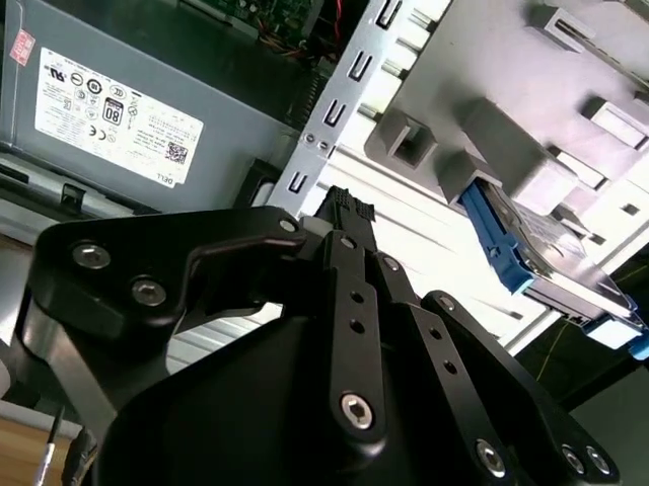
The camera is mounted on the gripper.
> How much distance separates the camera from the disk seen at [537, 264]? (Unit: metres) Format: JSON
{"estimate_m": 0.246}
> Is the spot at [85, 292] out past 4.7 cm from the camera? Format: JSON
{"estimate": true}
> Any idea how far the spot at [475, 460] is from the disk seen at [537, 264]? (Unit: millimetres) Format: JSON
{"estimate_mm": 213}
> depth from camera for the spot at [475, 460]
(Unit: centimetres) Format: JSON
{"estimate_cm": 6.3}
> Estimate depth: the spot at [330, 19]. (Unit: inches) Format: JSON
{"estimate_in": 11.4}
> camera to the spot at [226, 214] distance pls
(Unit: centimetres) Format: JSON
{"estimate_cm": 10.3}
